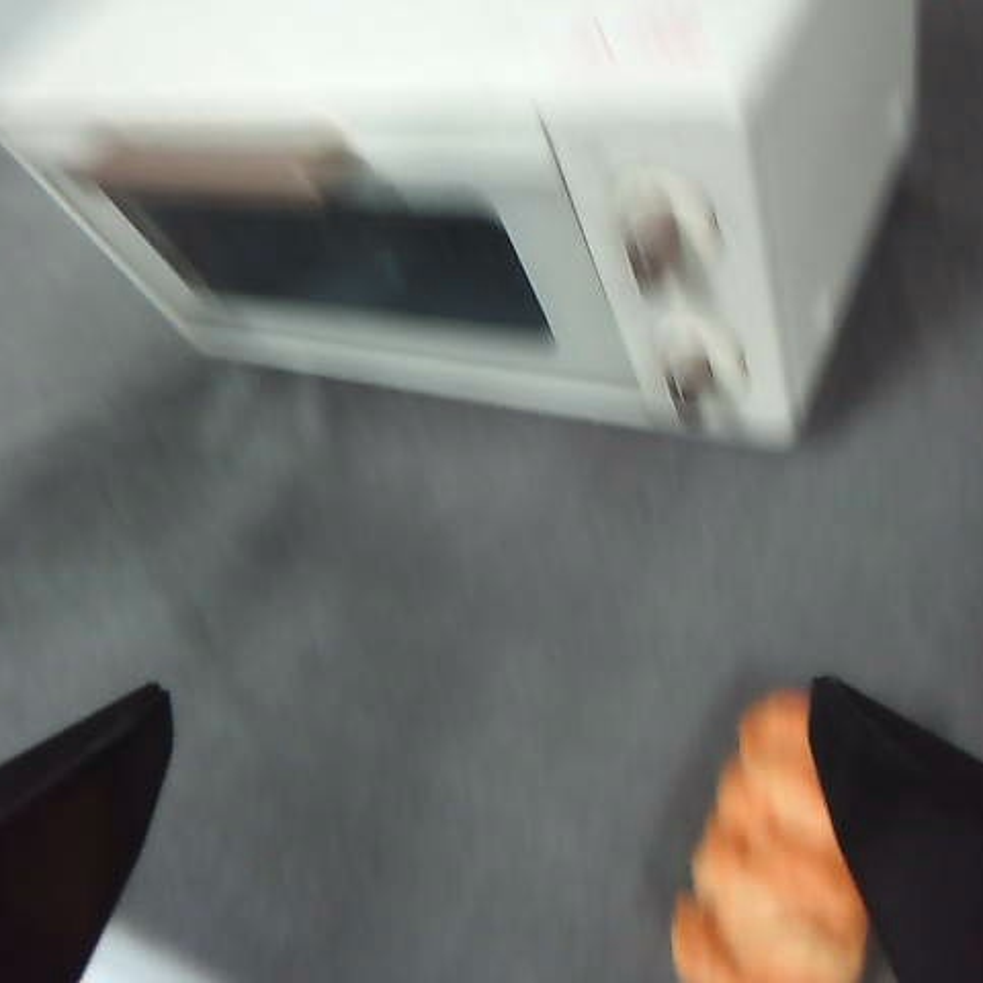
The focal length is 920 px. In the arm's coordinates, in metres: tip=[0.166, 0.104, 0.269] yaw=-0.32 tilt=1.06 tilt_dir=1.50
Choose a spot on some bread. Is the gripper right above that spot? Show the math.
Bread: at (773, 861)
Going straight down, the gripper lands at: (753, 971)
Offset right in the image ~ 0.011 m
Offset up in the image ~ 0.030 m
Image right, in the arm's axes = (cos(yaw), sin(yaw)) = (cos(-0.32), sin(-0.32)) = (0.949, -0.315)
Image up, in the arm's axes = (-sin(yaw), cos(yaw)) = (0.315, 0.949)
Move = offset right * image right + offset up * image up = 0.011 * (0.949, -0.315) + 0.030 * (0.315, 0.949) = (0.020, 0.025) m
Target = tip + move = (0.166, 0.104) + (0.020, 0.025) = (0.186, 0.129) m
Distance to move = sqrt(0.020**2 + 0.025**2) = 0.032 m
Lined up (within 0.02 m)? 0.032 >= 0.02, so no
